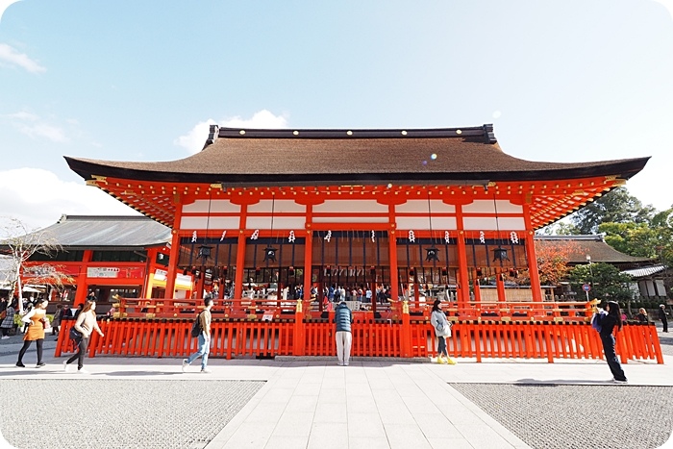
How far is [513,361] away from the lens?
766 centimetres

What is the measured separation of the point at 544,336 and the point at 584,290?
18.5 meters

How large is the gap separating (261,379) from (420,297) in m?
11.7

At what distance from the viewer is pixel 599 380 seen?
19.6ft

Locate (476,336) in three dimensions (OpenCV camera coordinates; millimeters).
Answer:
(3663, 2920, 7836)

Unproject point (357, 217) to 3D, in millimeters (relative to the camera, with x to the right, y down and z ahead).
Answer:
(695, -226, 10062)

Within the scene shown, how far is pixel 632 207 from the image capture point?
47.5 m

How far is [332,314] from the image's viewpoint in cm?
848

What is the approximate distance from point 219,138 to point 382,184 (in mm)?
9130

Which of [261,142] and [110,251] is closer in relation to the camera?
[261,142]

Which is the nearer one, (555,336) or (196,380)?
(196,380)

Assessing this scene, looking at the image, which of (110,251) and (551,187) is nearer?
(551,187)

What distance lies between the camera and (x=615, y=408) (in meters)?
4.48

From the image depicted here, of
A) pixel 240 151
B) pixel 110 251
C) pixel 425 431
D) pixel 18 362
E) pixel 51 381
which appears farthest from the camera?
pixel 110 251

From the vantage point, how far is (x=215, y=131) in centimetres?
1398

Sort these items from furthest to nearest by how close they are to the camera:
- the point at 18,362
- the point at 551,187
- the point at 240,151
1. the point at 240,151
2. the point at 551,187
3. the point at 18,362

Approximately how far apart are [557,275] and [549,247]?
2.90 m

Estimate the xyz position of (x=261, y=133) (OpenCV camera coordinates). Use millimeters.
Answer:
(-3633, -4397, 14406)

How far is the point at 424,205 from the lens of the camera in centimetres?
1006

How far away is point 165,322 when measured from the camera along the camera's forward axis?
815cm

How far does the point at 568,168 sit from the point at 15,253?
2456cm

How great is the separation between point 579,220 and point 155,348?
223 feet

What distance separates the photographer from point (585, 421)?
13.0 feet
